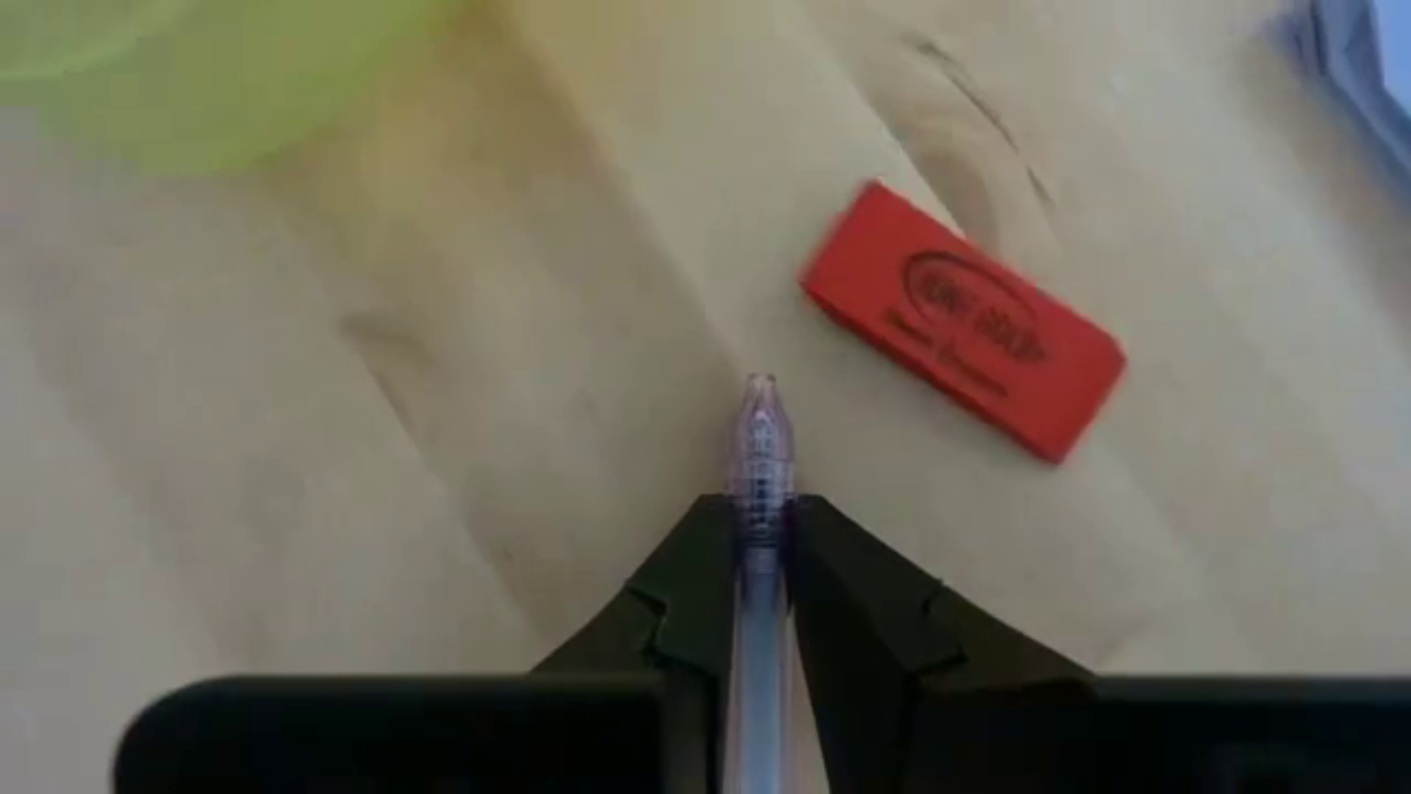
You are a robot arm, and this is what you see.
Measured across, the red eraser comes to 2.1cm.
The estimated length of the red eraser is 4.8cm.
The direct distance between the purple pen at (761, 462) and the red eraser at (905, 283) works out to 3.4cm.
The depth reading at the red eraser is 10.7cm.
